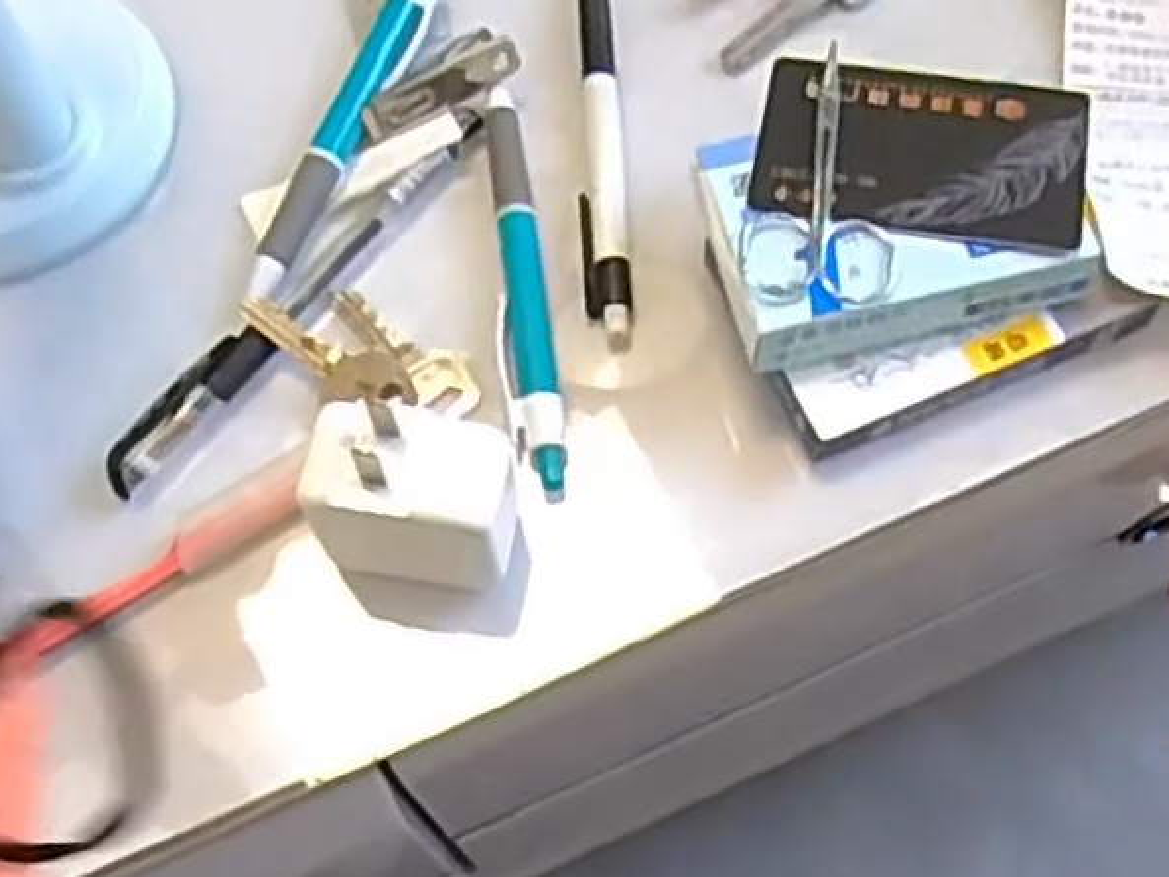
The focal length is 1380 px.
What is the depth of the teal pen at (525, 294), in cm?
38.0
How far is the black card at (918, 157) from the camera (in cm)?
35.9
